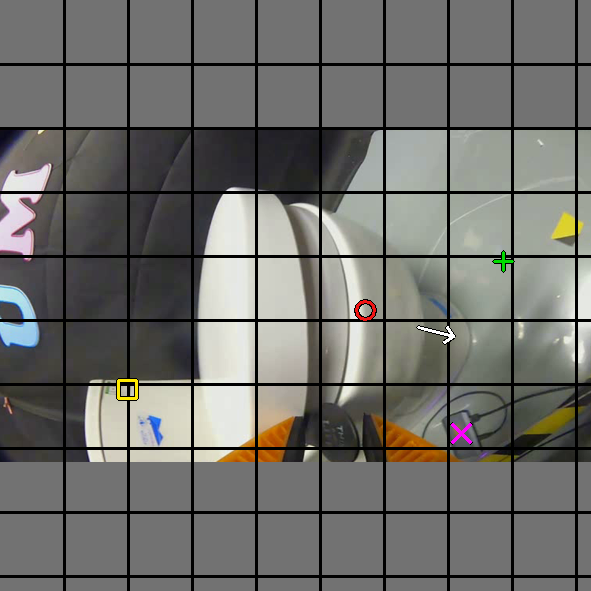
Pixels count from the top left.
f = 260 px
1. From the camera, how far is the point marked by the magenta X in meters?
about 0.295m
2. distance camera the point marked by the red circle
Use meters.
about 0.143m
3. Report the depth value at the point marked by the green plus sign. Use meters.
about 0.310m
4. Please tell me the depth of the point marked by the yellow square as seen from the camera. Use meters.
about 0.428m
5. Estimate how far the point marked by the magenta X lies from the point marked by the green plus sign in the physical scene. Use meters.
about 0.334m
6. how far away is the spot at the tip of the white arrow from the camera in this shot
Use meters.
about 0.321m
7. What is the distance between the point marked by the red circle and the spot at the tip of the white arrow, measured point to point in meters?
about 0.265m
